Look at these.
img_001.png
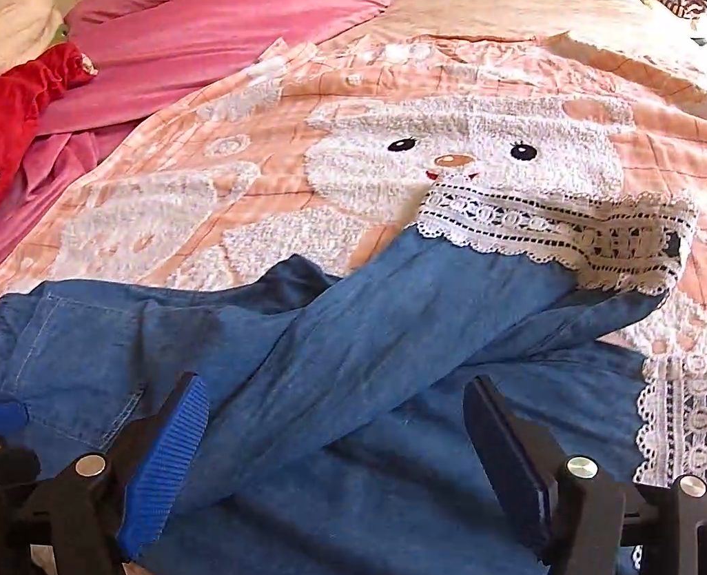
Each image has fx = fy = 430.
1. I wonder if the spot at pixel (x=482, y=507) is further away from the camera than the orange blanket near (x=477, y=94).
No.
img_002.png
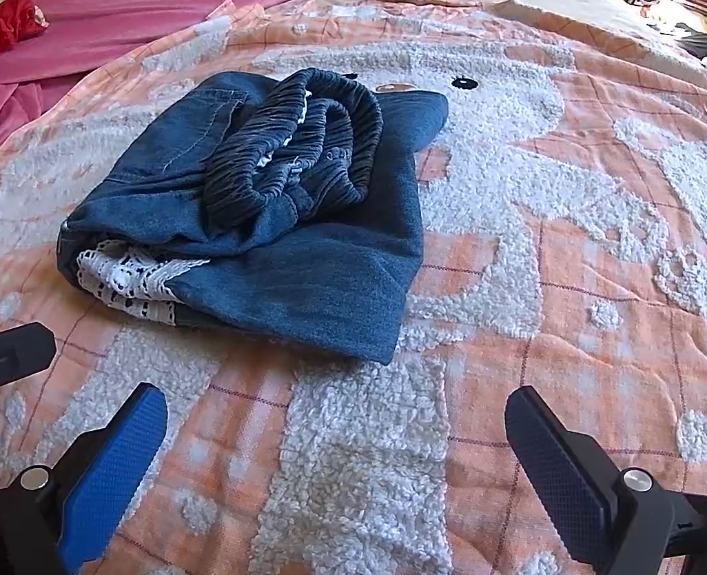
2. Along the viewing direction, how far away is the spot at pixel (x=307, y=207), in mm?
Maybe 196 millimetres.
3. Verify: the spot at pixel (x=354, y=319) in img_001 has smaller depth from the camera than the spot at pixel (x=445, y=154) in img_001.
Yes.
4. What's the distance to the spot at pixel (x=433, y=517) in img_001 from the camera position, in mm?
It's about 158 millimetres away.
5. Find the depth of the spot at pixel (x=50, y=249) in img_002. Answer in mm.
The spot at pixel (x=50, y=249) in img_002 sits about 246 millimetres away.
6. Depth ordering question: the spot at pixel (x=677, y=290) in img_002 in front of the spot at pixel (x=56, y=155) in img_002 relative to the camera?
Yes.
